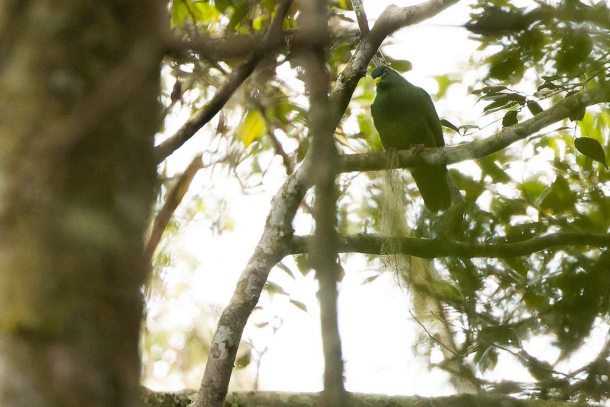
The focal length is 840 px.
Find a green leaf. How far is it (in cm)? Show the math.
Location: (504, 103)
Edge pixels: (483, 109), (524, 96)
Apparent span = √((524 − 483)² + (109 − 96)²) = 43 px
Actual span ≈ 8.3 cm
Depth = focal length × actual span / apparent span = 840 × 8.3 / 43 = 162.1 cm
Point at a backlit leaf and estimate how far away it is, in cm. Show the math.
Location: (251, 127)
Edge pixels: (243, 144), (259, 112)
Apparent span = √((259 − 243)² + (144 − 112)²) = 36 px
Actual span ≈ 7.7 cm
Depth = focal length × actual span / apparent span = 840 × 7.7 / 36 = 179.7 cm
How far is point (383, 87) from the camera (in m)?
2.295
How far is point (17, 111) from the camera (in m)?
0.964
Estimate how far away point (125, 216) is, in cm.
98.1
